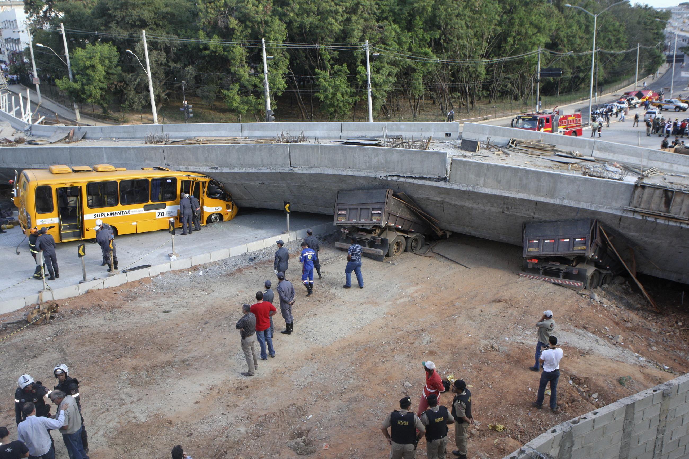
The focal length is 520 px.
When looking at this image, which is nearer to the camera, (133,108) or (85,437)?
(85,437)

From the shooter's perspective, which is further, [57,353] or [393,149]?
[393,149]

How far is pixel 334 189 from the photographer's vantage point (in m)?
18.2

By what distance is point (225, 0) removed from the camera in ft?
133

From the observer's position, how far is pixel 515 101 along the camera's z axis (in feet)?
219

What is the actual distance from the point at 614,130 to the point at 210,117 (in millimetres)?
33385

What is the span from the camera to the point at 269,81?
39938 mm

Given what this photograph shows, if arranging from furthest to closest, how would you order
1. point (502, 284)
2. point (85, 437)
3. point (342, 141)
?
point (342, 141) > point (502, 284) > point (85, 437)

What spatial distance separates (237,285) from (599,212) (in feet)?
33.1

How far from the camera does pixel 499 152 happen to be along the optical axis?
63.6 feet

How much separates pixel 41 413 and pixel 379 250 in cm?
1075

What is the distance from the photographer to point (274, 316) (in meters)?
12.3

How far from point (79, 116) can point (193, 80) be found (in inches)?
401

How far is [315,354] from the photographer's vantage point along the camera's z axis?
34.7ft

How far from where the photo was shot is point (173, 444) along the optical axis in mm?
7777

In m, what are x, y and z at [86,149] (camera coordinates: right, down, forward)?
(-9.81, -3.06, 19.66)

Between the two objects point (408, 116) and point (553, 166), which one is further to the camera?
point (408, 116)

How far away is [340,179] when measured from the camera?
1758cm

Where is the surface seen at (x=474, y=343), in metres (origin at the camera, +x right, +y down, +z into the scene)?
(2.80, 2.47, 11.13)

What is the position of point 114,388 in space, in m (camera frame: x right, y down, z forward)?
(-4.09, 2.83, 9.20)

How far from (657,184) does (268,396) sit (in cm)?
1146

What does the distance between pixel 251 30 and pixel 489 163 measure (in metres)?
31.1

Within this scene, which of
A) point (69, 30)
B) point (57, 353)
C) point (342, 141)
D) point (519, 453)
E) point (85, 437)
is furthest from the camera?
point (69, 30)
